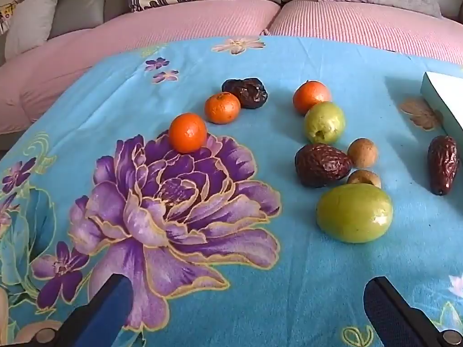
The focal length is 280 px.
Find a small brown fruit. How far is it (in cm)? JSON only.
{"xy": [363, 151], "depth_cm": 20.6}
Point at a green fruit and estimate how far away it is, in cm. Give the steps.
Position in the image: (355, 212)
Opposite edges: (354, 183), (354, 243)
Span in pixels = 243 − 183 = 60 px
Real span ≈ 3.7 cm
Distance from the camera = focal length × real span / span in pixels = 280 × 3.7 / 60 = 17.3 cm
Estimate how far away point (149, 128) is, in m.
0.314
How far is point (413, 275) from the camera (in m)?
0.143
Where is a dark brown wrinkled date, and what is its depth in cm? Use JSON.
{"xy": [444, 161], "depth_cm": 18.0}
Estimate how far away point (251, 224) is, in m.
0.196
